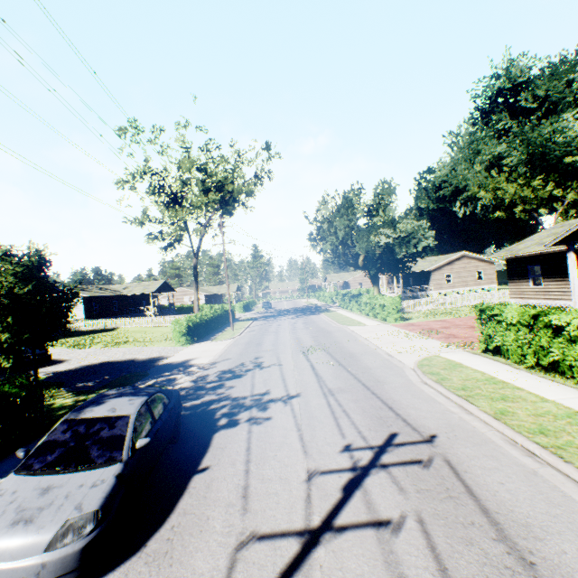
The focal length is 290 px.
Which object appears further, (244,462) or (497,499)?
(244,462)

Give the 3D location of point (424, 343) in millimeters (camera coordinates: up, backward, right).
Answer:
(-2895, -15312, 7202)

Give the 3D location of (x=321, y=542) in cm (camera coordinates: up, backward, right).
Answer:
(-361, -412, 46)

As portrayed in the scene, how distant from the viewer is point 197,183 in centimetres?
2794

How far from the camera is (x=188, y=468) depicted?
628 centimetres

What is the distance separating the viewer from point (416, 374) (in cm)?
1070

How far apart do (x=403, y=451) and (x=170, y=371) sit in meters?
12.2

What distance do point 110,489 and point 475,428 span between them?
291 inches

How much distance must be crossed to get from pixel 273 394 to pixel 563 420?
25.3 feet

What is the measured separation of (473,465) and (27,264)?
1530 centimetres

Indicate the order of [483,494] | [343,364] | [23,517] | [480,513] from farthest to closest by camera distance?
[343,364] > [483,494] > [480,513] > [23,517]

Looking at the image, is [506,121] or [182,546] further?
[506,121]

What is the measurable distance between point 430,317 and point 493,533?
22.8 metres

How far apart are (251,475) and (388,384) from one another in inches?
237

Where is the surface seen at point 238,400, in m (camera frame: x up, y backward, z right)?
(-3.85, -9.98, -1.73)

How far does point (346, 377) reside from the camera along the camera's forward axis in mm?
11141

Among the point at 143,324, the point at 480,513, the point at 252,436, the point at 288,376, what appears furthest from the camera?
the point at 143,324

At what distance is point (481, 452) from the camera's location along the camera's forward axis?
577cm

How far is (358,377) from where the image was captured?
11102mm

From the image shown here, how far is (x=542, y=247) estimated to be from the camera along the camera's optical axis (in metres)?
18.8

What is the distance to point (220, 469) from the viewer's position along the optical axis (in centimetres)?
611

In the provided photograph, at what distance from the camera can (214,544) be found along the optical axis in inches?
168

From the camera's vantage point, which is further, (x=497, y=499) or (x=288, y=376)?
(x=288, y=376)
